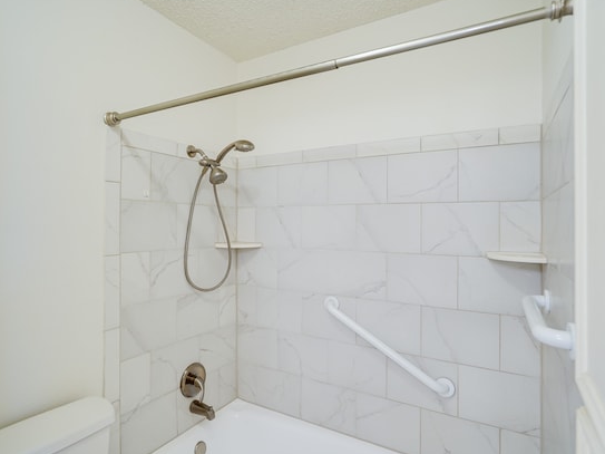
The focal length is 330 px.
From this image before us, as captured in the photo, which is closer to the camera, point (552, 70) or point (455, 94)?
point (552, 70)

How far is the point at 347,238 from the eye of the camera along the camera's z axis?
5.19 feet

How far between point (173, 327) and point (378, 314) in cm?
93

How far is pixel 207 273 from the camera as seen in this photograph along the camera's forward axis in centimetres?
166

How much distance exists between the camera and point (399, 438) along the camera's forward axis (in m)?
1.45

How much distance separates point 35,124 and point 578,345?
1.44m

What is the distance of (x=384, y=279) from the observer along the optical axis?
150cm

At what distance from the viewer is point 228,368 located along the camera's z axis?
5.89 ft

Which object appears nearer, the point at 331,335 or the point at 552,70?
the point at 552,70

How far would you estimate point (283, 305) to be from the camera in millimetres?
1734

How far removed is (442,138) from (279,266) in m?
0.97

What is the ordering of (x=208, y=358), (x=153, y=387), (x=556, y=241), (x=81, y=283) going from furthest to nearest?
1. (x=208, y=358)
2. (x=153, y=387)
3. (x=81, y=283)
4. (x=556, y=241)

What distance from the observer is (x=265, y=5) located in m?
1.44

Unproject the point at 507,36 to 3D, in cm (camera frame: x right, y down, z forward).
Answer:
(79, -74, 133)

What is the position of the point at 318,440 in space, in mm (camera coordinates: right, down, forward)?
(70, 1004, 1552)

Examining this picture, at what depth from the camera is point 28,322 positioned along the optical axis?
988mm

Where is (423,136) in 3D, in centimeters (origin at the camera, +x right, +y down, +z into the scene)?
(51, -38, 144)

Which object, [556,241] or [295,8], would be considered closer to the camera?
[556,241]

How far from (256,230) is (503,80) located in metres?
1.28

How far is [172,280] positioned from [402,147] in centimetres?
119

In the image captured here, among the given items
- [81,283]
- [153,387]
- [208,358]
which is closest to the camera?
[81,283]

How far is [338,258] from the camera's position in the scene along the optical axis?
1.60 meters

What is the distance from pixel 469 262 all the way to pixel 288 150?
1018 millimetres
